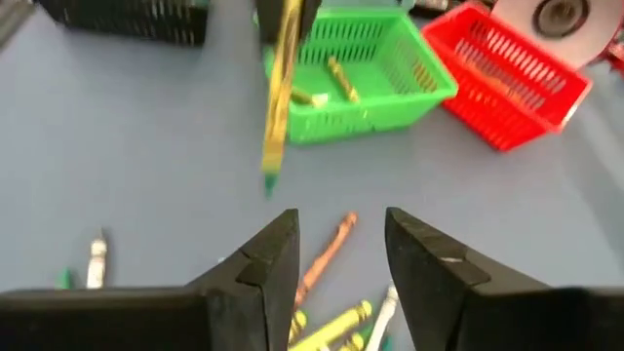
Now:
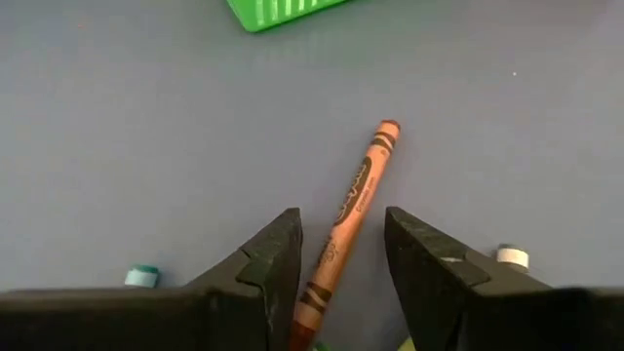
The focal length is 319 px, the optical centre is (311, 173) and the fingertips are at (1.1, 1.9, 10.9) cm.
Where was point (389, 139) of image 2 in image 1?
[351, 223]
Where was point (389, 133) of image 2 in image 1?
[352, 219]
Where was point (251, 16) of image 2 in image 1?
[298, 133]
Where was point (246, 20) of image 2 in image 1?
[294, 136]
